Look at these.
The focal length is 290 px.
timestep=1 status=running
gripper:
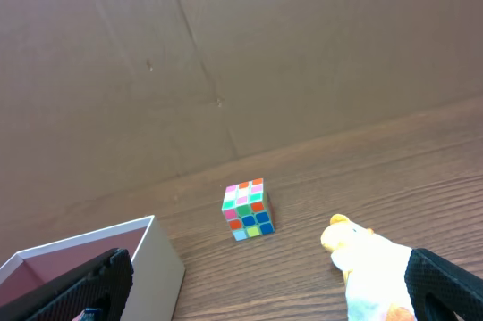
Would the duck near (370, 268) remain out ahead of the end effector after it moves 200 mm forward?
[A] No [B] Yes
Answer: [A]
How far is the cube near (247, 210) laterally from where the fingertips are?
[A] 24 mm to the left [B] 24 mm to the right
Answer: [A]
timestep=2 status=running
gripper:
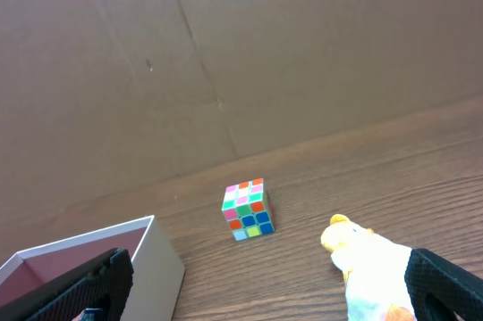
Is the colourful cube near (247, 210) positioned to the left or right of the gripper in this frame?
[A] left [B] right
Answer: [A]
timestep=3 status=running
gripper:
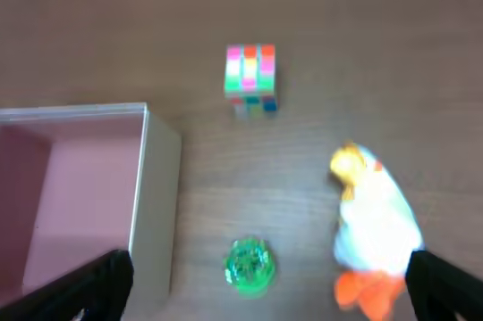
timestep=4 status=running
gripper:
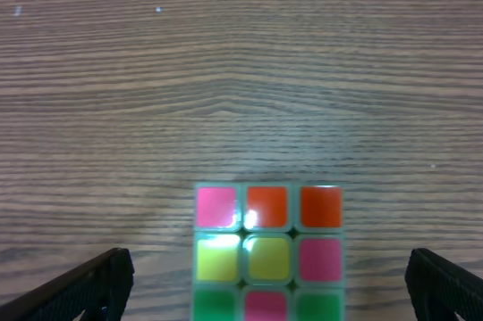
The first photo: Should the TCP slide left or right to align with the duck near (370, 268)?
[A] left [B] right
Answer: [B]
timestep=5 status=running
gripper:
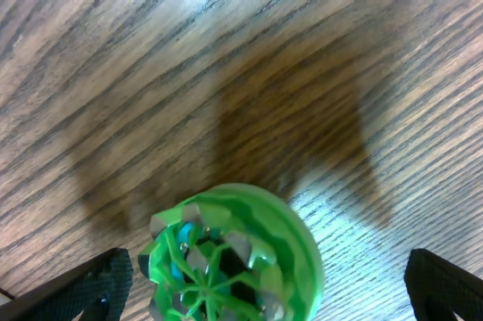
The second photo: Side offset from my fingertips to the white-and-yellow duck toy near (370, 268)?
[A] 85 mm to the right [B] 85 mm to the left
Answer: [A]
